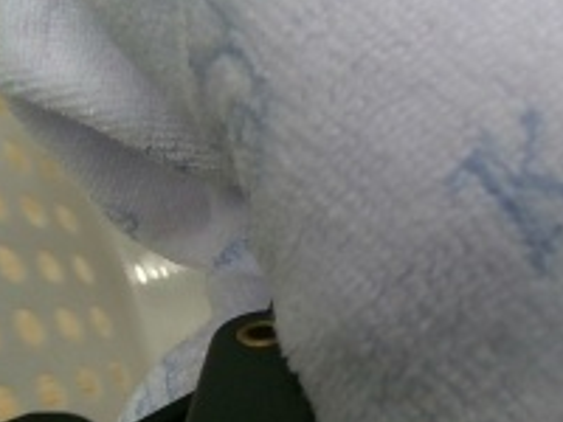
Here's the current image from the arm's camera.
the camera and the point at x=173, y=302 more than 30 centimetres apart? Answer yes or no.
No.
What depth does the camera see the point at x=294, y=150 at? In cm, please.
6.9 centimetres.
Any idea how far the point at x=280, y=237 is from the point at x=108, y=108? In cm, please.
3.9 centimetres.
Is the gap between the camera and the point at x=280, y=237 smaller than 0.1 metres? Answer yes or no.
Yes.
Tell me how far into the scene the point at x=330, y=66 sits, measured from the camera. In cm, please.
6.6 centimetres.
